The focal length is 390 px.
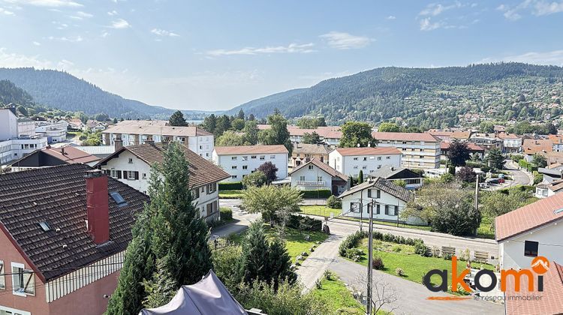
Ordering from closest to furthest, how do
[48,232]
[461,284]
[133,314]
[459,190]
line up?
[133,314], [48,232], [461,284], [459,190]

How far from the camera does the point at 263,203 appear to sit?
118ft

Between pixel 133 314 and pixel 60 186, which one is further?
pixel 60 186

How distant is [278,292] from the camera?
45.3ft

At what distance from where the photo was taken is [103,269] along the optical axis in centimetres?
1745

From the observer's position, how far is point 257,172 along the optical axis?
5853 centimetres

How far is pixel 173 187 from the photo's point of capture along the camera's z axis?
14.3 m

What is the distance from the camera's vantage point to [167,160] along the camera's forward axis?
14.8 meters

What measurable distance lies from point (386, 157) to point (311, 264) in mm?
49318

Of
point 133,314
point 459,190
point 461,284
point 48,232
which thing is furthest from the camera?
point 459,190

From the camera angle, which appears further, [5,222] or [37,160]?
[37,160]

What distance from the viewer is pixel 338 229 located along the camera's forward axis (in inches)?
1548

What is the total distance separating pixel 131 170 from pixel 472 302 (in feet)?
92.6

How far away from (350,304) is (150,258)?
37.3 feet

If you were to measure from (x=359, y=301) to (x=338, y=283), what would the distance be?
3.11 meters

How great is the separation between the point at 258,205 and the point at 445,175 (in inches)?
1538

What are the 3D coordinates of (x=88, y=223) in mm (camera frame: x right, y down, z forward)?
(-8782, 3030, 17719)

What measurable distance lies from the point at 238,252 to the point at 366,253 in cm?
1514

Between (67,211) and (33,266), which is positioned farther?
(67,211)

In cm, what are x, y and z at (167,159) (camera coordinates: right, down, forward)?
(-439, 7, 1491)

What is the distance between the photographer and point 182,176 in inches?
571

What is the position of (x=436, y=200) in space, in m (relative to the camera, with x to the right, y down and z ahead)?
(15.60, 4.34, 39.09)

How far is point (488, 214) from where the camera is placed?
1587 inches
